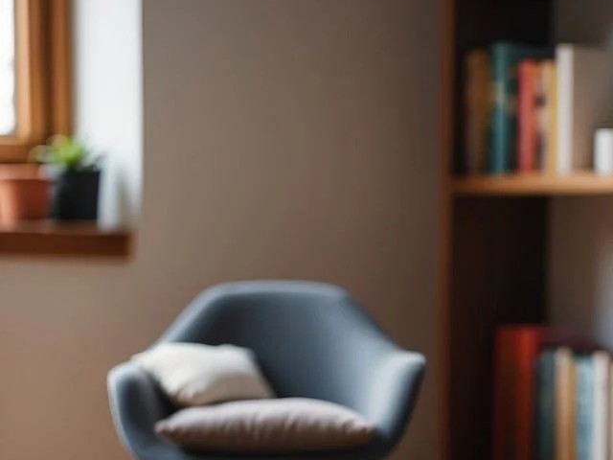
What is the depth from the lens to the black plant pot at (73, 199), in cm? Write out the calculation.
Opposite edges: (76, 169), (76, 223)
True size across the line of sight ≈ 12.5 cm
Size in pixels = 223 − 169 = 54 px
Focal length ≈ 1850 px
Depth = focal length × true size ÷ size in pixels = 1850 × 12.5 ÷ 54 = 428.2 cm
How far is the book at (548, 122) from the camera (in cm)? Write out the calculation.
Opposite edges: (547, 60), (547, 172)
True size across the line of sight ≈ 26.8 cm
Size in pixels = 172 − 60 = 112 px
Depth = focal length × true size ÷ size in pixels = 1850 × 26.8 ÷ 112 = 442.7 cm
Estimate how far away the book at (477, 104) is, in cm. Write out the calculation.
Opposite edges: (477, 49), (477, 174)
True size across the line of sight ≈ 31.0 cm
Size in pixels = 174 − 49 = 125 px
Depth = focal length × true size ÷ size in pixels = 1850 × 31.0 ÷ 125 = 458.8 cm
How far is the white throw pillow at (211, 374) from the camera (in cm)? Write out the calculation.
Opposite edges: (132, 362), (259, 367)
True size across the line of sight ≈ 26.7 cm
Size in pixels = √((259 − 132)² + (367 − 362)²) = 127 px
Depth = focal length × true size ÷ size in pixels = 1850 × 26.7 ÷ 127 = 388.9 cm
